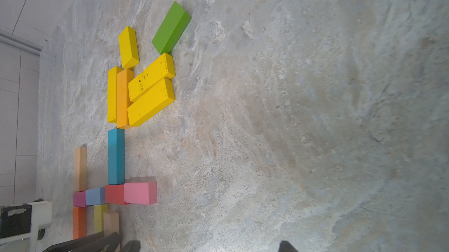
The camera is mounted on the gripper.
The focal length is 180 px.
Does a 0.059 meters opening suffice to grasp the green block at (176,20) across its width?
[1] No [2] Yes
Answer: [2]
the plain wood block at (81,151) vs the yellow block at (160,69), which is further away
[1] the plain wood block [2] the yellow block
Answer: [1]
What's the 3D distance the yellow block at (160,69) to the green block at (176,20)?
[1] 0.06 meters [2] 0.03 meters [3] 0.12 meters [4] 0.22 meters
Answer: [1]
